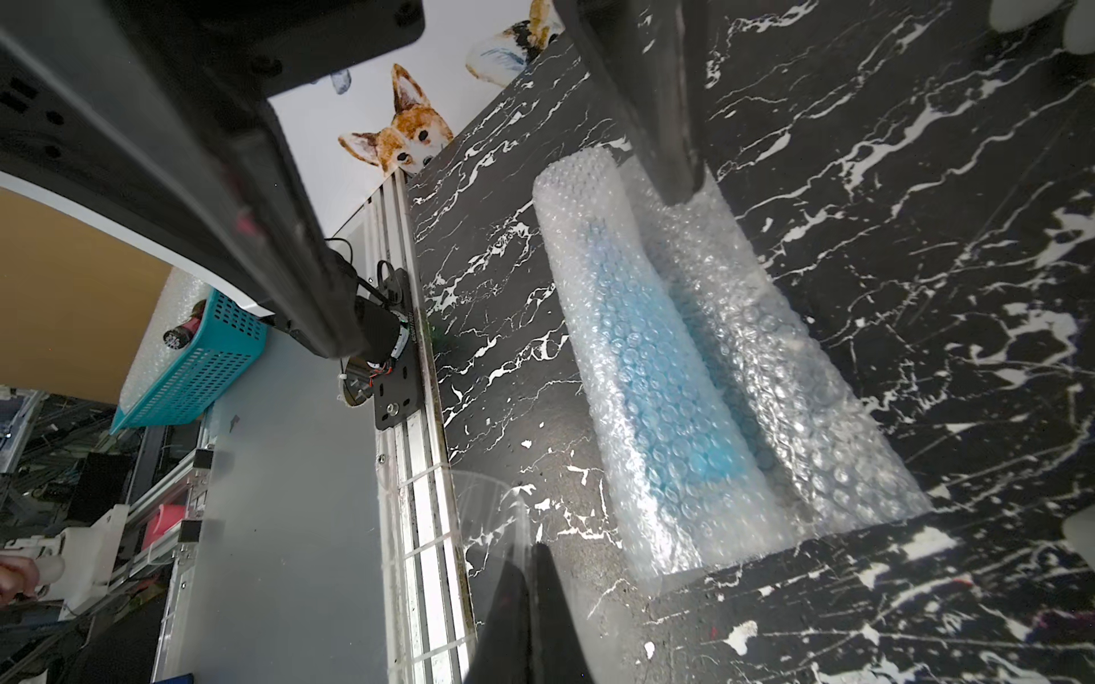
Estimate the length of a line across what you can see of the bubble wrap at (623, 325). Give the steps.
Physical span ≈ 30.2 cm
Edges: (559, 161), (718, 565)
Span in the image = sqrt((718 - 559)^2 + (565 - 161)^2) = 434 px
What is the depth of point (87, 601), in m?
0.676
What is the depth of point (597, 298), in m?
0.267
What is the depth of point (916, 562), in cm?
18.8
